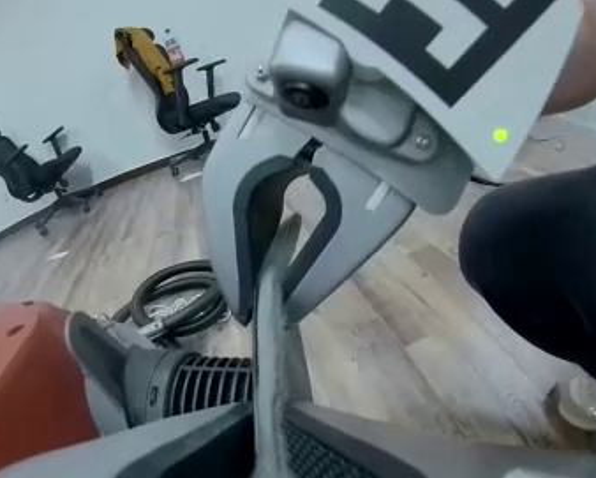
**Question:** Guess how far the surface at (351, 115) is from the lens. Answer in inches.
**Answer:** 4 inches

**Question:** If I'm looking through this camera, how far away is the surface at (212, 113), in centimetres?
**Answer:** 180 centimetres

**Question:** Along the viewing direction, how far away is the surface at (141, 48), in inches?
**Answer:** 60 inches

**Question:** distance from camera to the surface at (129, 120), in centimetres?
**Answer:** 201 centimetres

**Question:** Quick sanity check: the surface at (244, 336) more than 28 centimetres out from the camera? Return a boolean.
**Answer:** true

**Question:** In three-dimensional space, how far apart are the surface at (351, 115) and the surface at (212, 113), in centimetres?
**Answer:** 200 centimetres

